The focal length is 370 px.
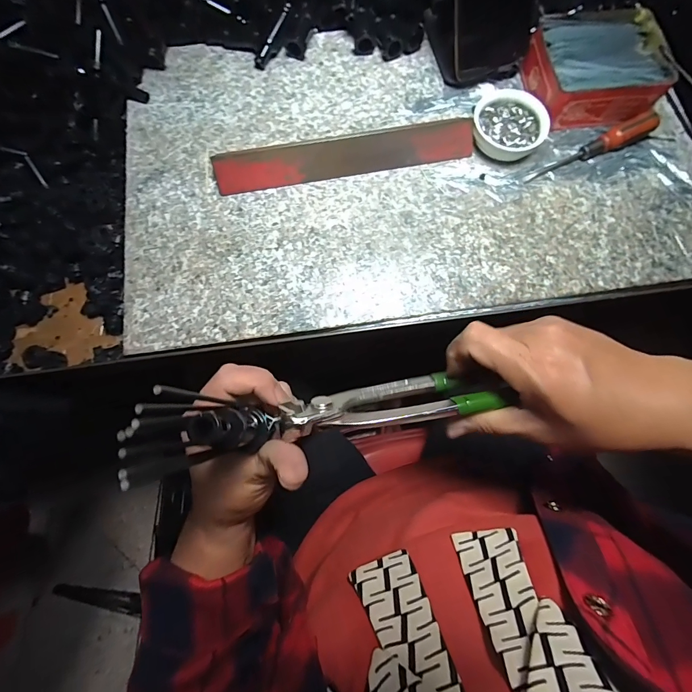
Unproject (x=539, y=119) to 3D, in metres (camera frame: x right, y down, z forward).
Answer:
(0.197, -0.231, 0.357)

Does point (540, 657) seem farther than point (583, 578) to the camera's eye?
No

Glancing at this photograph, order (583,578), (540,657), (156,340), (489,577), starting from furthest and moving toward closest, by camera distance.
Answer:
1. (156,340)
2. (489,577)
3. (583,578)
4. (540,657)

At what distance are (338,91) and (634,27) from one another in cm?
32.0

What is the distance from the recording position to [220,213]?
362 mm

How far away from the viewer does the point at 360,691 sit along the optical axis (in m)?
0.19

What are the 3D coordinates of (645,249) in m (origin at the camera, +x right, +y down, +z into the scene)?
(0.294, -0.096, 0.352)

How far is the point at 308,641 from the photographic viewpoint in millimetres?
227

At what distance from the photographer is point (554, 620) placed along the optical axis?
0.632 ft

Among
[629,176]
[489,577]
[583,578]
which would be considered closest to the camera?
[583,578]

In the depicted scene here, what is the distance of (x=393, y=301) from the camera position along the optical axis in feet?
1.12

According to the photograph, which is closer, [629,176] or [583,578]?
[583,578]

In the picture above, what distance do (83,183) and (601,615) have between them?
1.761ft

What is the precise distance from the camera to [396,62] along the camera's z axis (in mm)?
401

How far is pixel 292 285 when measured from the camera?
0.35 metres

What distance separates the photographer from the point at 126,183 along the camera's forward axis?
369 mm

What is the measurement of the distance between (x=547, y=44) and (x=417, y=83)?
13.3 centimetres

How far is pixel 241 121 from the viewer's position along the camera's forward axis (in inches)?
15.18

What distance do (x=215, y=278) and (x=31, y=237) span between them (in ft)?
0.62

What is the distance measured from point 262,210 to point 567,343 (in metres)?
0.29

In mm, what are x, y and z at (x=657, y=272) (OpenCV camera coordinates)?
(299, -72, 345)

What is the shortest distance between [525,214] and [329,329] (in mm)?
228

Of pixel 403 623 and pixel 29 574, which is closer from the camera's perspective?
pixel 403 623
